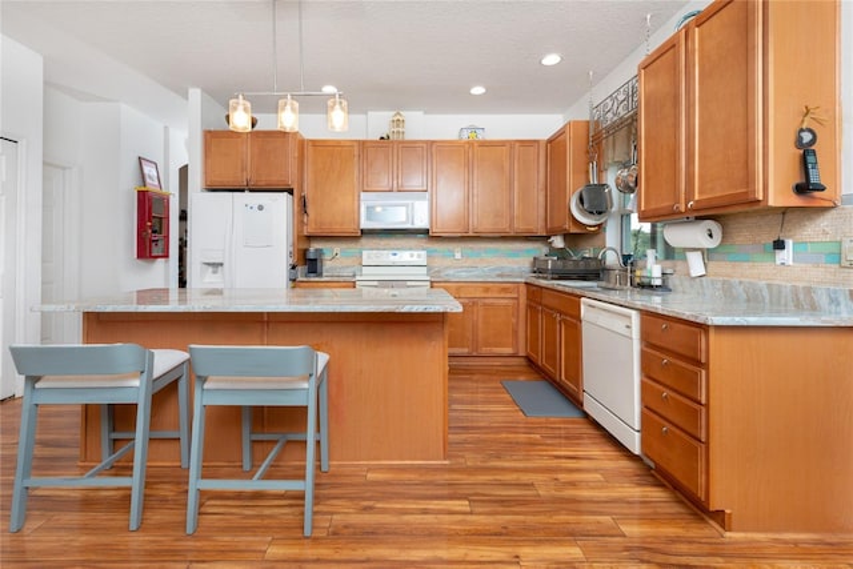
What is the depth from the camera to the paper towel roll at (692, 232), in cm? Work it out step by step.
Edge pixels: (662, 234), (722, 234)
Real size parallel to the image plane: about 32.8 cm
Size in the image = 722 - 662 = 60 px
Focal length: about 470 px
Depth = focal length * real size / size in the image = 470 * 32.8 / 60 = 256.9 cm
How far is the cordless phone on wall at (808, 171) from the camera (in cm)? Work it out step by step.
Edge pixels: (809, 148), (809, 194)
Real size parallel to the image plane: about 18.0 cm
Size in the image = 194 - 148 = 46 px
Depth = focal length * real size / size in the image = 470 * 18.0 / 46 = 183.9 cm
